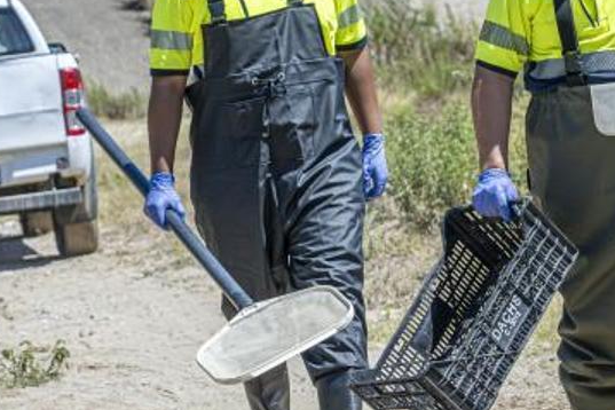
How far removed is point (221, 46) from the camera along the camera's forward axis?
279 inches

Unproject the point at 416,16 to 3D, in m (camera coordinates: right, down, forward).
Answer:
(1.14, -1.97, 21.94)

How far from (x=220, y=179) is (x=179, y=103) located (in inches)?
12.5

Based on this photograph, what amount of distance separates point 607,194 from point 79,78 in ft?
28.8

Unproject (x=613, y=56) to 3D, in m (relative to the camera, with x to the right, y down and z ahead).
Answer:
(0.88, -0.43, 6.03)

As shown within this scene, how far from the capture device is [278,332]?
668 cm

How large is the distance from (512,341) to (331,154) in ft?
4.50

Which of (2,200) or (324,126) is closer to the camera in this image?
(324,126)

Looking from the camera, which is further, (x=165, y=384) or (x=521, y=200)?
(x=165, y=384)

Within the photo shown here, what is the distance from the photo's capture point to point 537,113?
20.3 feet

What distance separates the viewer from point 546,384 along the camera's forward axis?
916 centimetres

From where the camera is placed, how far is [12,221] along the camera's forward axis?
1798cm

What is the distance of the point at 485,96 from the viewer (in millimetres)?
6272

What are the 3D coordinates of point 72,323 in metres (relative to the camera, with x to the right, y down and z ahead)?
(-1.35, 0.68, 12.11)

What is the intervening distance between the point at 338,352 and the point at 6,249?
375 inches

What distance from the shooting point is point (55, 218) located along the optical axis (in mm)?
14983

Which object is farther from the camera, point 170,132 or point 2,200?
point 2,200

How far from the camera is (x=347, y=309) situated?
666 cm

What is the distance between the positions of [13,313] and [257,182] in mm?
5836

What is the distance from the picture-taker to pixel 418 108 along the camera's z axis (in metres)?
18.7

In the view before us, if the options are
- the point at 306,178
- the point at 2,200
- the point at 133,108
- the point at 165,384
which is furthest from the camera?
the point at 133,108

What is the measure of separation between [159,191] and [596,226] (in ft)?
6.18

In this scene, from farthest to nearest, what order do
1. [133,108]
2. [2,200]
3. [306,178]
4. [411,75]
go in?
1. [133,108]
2. [411,75]
3. [2,200]
4. [306,178]
